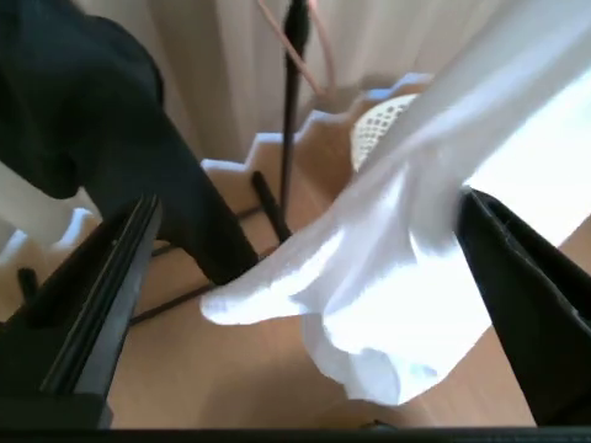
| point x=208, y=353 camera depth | 3.7 ft |
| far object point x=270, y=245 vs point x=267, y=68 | point x=270, y=245 |
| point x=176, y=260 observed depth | 4.0 ft |
